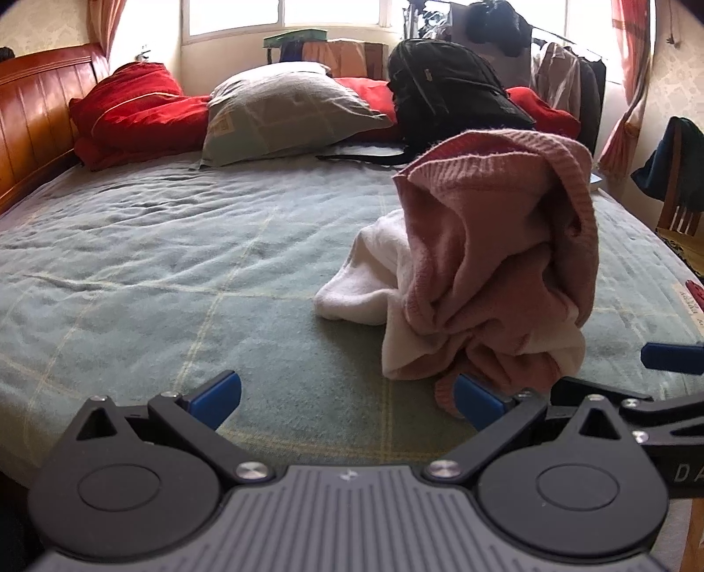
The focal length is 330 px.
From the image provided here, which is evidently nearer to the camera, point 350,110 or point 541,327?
point 541,327

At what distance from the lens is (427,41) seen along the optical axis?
68.1 centimetres

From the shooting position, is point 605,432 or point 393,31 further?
point 393,31

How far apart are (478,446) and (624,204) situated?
7.574 feet

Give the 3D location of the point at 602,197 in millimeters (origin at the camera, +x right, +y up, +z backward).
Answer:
(714, 278, -685)

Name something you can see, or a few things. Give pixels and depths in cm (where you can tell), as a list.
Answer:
- black backpack (453,93): 61.1 cm
- wooden headboard (31,123)
- green checked bedcover (176,273): 33.1 cm
- grey pillow (282,110): 67.1 cm

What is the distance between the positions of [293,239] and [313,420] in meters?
0.242

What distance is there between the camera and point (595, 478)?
0.044m

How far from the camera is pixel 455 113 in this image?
0.597 metres

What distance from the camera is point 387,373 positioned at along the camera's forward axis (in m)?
0.222

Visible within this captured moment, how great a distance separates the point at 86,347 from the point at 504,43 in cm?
217.7

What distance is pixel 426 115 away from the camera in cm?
63.0

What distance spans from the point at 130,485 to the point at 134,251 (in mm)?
413

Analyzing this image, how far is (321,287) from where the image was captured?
30.0 cm

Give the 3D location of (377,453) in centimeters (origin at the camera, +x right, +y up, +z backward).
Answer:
(1.9, -10.2, -19.5)

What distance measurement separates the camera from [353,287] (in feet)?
0.971

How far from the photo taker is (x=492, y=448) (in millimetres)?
62

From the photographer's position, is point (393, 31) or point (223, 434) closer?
point (223, 434)
